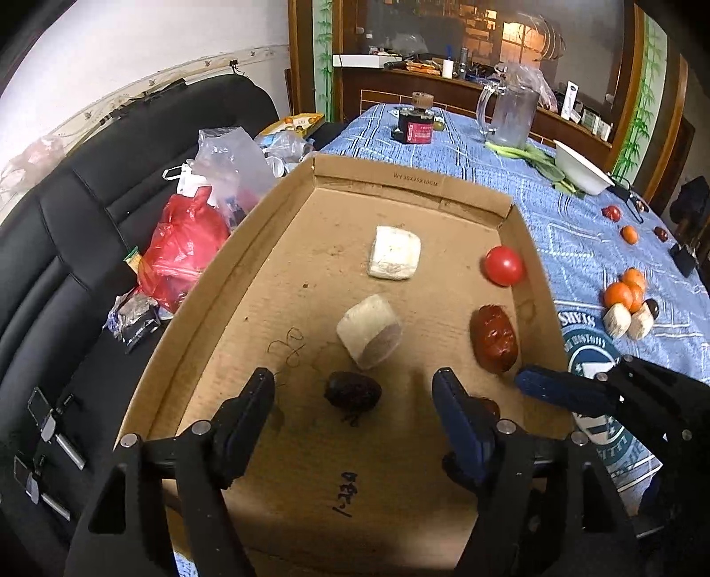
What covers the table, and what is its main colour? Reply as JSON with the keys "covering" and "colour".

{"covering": "tablecloth", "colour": "blue"}

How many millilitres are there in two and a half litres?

There are 2,500 millilitres in two and a half litres.

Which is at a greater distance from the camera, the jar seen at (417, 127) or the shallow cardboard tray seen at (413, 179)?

the jar

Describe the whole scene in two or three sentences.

A shallow cardboard box holding a few small food-like items, including pale chunks and a round red one, sits in front of dark gripper fingers. Behind it is a table with a blue patterned cloth, holding a clear pitcher, a white bowl and more small items. A black sofa with plastic bags on it stands to the left.

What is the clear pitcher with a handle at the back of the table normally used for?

Holding and pouring drinks

